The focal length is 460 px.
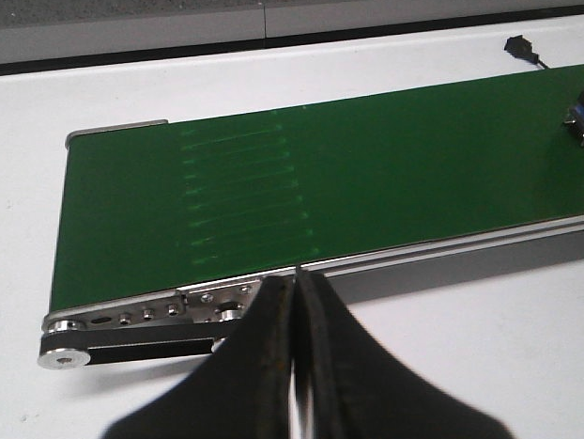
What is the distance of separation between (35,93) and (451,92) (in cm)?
42.8

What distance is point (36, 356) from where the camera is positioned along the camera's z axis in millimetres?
332

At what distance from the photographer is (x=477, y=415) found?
62 mm

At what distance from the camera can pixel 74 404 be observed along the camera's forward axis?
1.027ft

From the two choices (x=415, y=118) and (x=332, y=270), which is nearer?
(x=332, y=270)

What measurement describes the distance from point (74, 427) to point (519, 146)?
371 millimetres

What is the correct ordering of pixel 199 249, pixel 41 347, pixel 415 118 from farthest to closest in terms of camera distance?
pixel 415 118, pixel 199 249, pixel 41 347

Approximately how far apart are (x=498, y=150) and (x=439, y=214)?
0.082 m

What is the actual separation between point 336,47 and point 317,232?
321 mm

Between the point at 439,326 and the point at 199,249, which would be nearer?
the point at 199,249

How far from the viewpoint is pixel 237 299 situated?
301 millimetres

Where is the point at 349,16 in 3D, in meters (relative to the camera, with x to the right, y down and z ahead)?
(0.069, -0.242, 0.543)

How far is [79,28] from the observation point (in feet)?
1.614

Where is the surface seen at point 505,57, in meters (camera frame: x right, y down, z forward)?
(0.248, -0.188, 0.532)

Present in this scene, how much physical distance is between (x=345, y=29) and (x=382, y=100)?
0.711 ft

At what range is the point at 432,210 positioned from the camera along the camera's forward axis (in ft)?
1.048

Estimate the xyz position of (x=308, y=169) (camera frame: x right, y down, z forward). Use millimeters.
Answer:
(12, -37, 341)

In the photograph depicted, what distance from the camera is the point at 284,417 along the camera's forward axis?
66 millimetres

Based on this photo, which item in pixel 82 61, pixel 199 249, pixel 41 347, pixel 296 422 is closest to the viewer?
pixel 296 422

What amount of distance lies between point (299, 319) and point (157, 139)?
28.5 cm

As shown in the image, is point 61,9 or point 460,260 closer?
point 460,260

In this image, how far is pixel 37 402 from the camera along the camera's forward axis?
0.314m

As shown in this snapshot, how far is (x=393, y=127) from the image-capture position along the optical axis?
1.204ft
